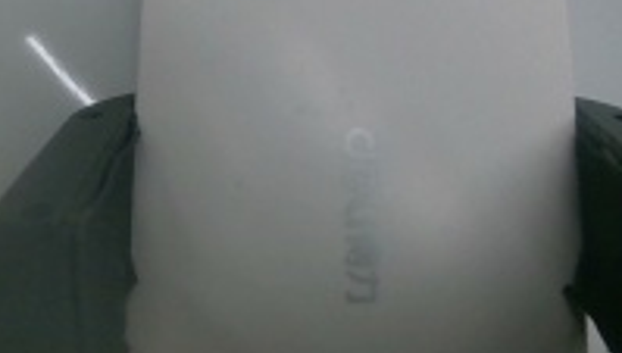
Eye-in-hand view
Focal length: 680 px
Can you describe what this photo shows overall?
A smooth, pale grey or off-white object fills most of the view, with faint lettering running down it. Dark gripper fingers are on its left and right sides. The background is plain grey, with a thin bright streak at the upper left.
Find the depth of the point seen at column 354, row 160. (Unit: cm)
~8.8 centimetres.
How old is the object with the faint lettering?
I can't tell its age from the photo.
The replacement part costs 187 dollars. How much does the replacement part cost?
The replacement part costs 187 dollars.
So how far away from us is the spot at pixel column 29, row 132 in this picture? (Unit: cm)
~13.0 centimetres.
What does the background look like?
Plain and grey
What's the distance to the spot at pixel column 336, row 254 from the camera position? (Unit: cm)
~8.8 centimetres.
